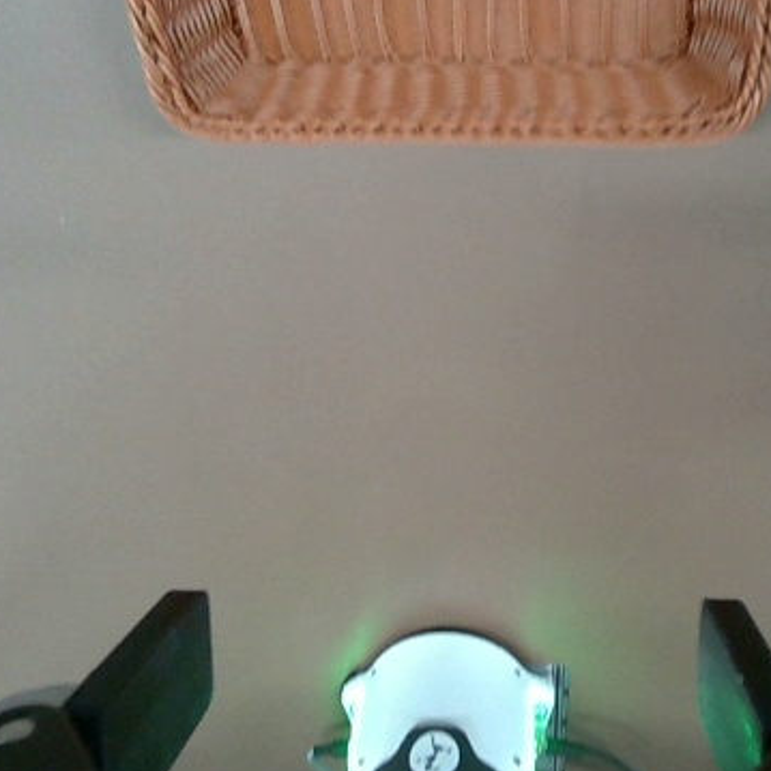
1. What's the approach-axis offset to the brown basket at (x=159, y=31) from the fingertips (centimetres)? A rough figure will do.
30 cm.
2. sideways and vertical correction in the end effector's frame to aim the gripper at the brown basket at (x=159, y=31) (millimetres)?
Left 178 mm, up 197 mm.
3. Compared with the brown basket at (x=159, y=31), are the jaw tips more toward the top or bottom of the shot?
Bottom.
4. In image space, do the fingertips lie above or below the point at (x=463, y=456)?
Below.
